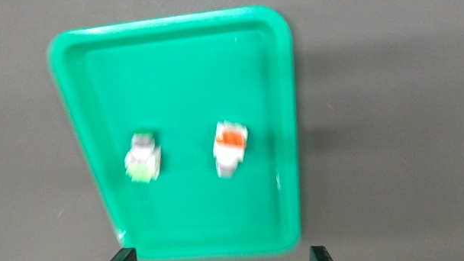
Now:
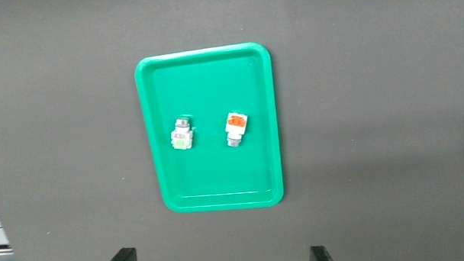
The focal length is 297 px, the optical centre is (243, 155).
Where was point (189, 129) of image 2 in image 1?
[154, 148]
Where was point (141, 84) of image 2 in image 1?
[64, 78]
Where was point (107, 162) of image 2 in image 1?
[32, 194]
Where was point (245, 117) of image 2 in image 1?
[244, 131]
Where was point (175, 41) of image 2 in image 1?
[120, 0]
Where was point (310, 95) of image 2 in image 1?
[349, 96]
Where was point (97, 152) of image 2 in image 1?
[12, 180]
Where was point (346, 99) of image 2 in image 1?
[407, 102]
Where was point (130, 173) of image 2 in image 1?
[69, 209]
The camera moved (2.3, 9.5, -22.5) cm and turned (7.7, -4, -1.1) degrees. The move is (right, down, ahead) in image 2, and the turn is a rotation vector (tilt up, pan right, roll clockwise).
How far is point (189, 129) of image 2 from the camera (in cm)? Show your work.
Same point in image 1: (154, 148)
Lens distortion: small
Corrected for the turn = (154, 148) rotated by (-7.7, 4, 1.1) degrees = (176, 186)
Shift in y = 186 - 129 = 57 px
Pixels from centre = 186 - 155 = 31 px
Depth = (focal length * move down - pixels from centre * move ahead) / shift = (297 * 9.5 - 31 * (-22.5)) / 57 = (2821.5 - (-697.5)) / 57 = 3519 / 57 = 61.7 cm
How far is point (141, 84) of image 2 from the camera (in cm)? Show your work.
Same point in image 1: (64, 78)
Lens distortion: small
Corrected for the turn = (64, 78) rotated by (-7.7, 4, 1.1) degrees = (96, 118)
Shift in x = 96 - 141 = -45 px
Pixels from centre = 96 - 243 = -147 px
Depth = (focal length * move right - pixels from centre * move ahead) / shift = (297 * 2.3 - (-147) * (-22.5)) / (-45) = (683.1 - 3307.5) / (-45) = -2624.4 / (-45) = 58.3 cm
